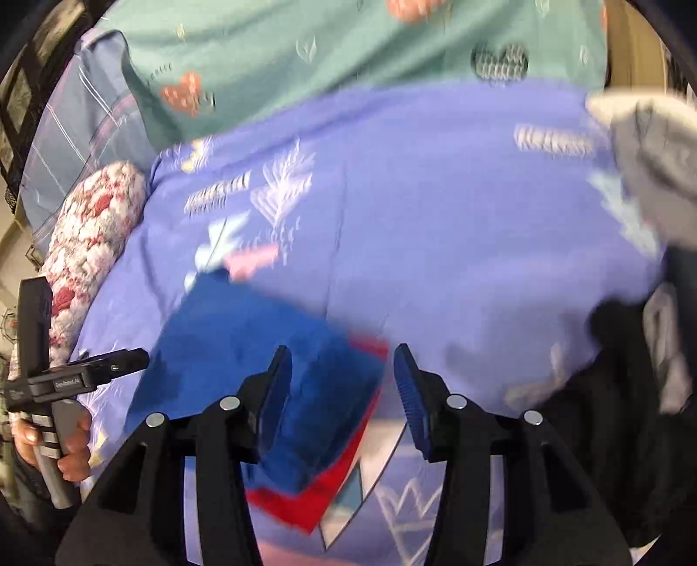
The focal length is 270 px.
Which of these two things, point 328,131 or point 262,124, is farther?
point 262,124

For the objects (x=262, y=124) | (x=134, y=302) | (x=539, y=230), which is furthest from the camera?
(x=262, y=124)

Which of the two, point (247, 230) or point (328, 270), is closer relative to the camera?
point (328, 270)

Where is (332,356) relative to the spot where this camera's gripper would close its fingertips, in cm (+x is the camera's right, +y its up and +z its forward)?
(-1.1, -1.7, 6.6)

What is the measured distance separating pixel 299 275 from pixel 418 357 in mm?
158

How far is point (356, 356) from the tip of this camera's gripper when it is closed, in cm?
6.9

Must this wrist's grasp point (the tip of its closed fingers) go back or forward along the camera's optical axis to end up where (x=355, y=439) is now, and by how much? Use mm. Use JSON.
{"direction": "forward", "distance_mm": 43}

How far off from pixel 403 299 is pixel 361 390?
9.6cm

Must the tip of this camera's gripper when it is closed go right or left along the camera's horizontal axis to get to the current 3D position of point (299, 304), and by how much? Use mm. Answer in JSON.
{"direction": "left", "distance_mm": 49}

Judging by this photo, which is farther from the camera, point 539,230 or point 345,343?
point 539,230

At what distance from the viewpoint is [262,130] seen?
52.5 cm

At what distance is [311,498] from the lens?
0.140 meters

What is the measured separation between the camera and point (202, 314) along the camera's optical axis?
0.824 feet

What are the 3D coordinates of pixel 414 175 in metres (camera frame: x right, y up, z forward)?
(0.091, 0.144, 0.326)

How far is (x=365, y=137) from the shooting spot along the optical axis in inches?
15.42

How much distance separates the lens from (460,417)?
6.9cm

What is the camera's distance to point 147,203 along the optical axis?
59.3cm

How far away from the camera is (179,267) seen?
39.0 centimetres

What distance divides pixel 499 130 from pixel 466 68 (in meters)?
0.244

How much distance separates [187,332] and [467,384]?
0.862 feet

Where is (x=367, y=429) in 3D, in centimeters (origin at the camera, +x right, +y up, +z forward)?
(1.7, -11.1, 18.6)

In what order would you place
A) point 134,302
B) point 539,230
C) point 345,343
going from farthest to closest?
point 134,302, point 539,230, point 345,343

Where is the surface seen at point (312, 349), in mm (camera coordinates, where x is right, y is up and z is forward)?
(-25, -49, 201)

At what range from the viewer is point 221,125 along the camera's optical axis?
0.563 metres

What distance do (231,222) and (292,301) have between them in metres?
0.211

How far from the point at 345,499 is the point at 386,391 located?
0.094 m

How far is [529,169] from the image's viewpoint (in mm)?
280
